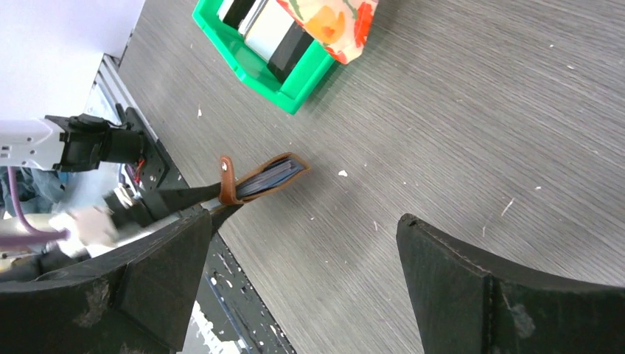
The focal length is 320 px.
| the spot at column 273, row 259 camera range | 391 millimetres |
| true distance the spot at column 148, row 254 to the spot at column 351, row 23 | 206 millimetres |
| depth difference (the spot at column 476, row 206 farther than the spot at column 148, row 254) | 169 millimetres |
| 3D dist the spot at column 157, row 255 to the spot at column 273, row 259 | 303 millimetres |
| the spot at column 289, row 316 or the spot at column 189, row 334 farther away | the spot at column 189, row 334 |
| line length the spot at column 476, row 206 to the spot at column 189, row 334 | 434 millimetres |
